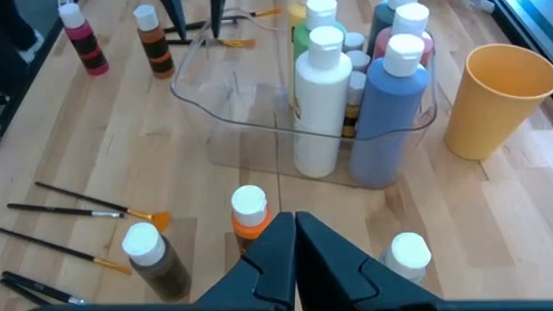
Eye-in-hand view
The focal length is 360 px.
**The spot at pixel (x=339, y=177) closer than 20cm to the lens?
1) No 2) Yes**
1

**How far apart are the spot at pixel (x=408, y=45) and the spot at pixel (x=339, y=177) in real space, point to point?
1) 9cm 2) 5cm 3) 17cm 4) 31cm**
3

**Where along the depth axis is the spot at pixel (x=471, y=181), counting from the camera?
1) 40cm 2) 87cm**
1

